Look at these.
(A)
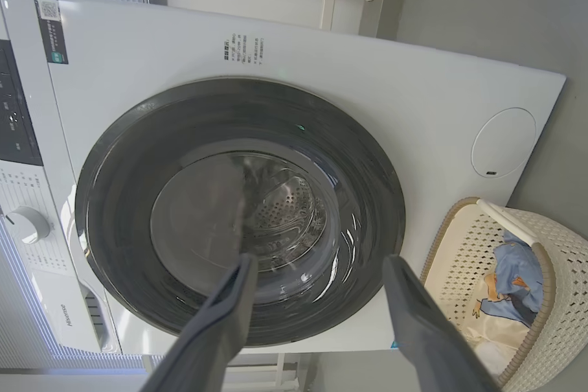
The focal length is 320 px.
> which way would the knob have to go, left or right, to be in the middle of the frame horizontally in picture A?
Right
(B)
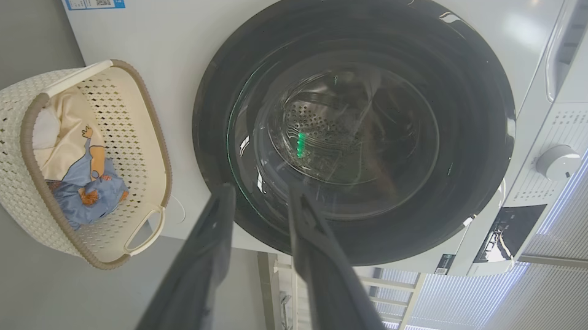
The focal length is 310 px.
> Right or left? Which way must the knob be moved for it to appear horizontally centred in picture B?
Left
